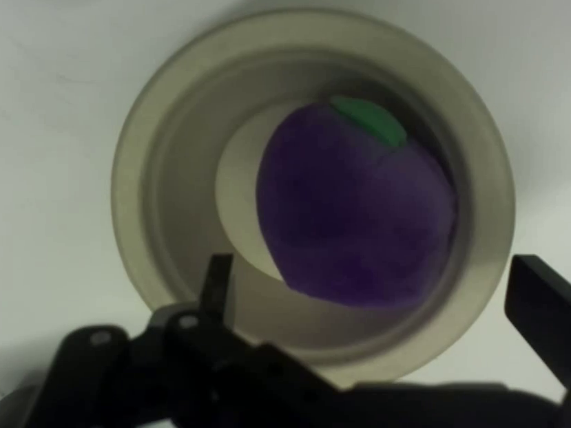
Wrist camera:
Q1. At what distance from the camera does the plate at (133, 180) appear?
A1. about 8 inches

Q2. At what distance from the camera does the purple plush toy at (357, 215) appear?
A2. about 7 inches

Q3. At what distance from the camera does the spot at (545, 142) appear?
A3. about 8 inches

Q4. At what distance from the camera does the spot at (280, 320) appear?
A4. about 9 inches

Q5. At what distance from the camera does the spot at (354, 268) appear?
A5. about 7 inches

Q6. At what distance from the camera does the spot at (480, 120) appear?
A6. about 7 inches

